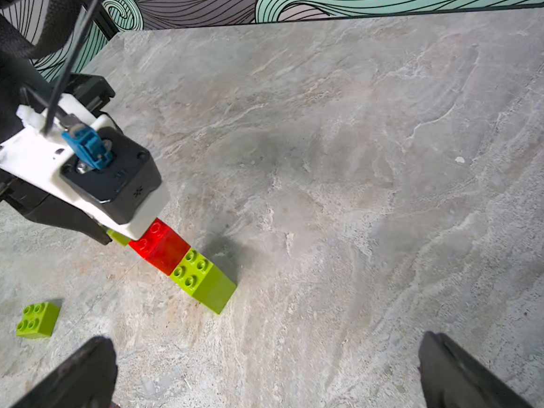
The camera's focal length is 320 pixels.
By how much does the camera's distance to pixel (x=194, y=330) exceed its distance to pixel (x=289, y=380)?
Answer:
4.2 cm.
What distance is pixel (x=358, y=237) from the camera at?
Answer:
31.7 cm.
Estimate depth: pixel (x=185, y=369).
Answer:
30.6 cm.
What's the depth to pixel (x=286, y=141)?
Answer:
40.1 cm.
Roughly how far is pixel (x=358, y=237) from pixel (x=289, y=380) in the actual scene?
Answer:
13.3 cm.
